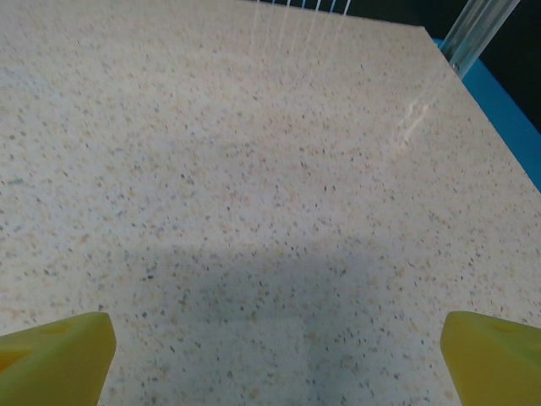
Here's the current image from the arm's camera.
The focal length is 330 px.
The spot at 516,229 sits 0.252 m from the camera.
Measured from the camera, the spot at 213,340 is 0.166 m away.
Subtracting the depth of the spot at 86,148 from that of the spot at 78,27 gives 0.076 m.
From the lens, the spot at 115,170 is about 0.213 m away.
The camera sees the spot at 24,160 at a depth of 0.205 m.
The distance from the camera to the spot at 390,295 is 0.199 m.
